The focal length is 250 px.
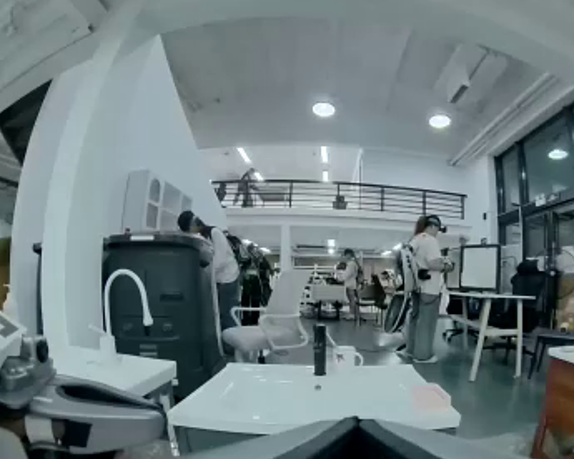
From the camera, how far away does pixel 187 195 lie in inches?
139.82

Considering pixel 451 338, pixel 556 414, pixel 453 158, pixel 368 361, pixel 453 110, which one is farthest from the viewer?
pixel 453 158

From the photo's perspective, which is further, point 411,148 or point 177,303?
point 411,148

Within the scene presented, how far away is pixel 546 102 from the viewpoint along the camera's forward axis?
3.046m

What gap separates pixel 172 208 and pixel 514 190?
21.437ft

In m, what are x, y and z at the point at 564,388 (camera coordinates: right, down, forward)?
(1.239, 0.652, 0.526)

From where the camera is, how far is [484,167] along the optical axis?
5127mm

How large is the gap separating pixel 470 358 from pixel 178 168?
411.5cm

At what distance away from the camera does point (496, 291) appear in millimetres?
1607

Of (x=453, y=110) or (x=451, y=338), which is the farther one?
(x=453, y=110)

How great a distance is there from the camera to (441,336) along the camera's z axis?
9.172 ft

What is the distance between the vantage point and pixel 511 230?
4332 mm

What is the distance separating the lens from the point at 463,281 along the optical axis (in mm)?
1891

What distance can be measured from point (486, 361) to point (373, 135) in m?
6.062

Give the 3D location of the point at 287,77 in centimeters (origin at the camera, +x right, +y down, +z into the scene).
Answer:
(-13.4, -339.3, 560.5)

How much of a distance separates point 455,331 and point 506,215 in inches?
146.15

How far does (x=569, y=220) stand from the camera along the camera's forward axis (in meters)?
2.773

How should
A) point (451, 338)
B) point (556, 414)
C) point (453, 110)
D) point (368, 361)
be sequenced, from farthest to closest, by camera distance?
point (453, 110), point (451, 338), point (368, 361), point (556, 414)

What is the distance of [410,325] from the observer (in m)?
2.112

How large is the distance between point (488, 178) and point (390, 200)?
2558 mm

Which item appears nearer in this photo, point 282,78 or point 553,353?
point 553,353

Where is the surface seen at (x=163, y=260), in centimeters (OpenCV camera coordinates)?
(-63.7, 13.3, 130.4)

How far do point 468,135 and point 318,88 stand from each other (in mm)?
3868
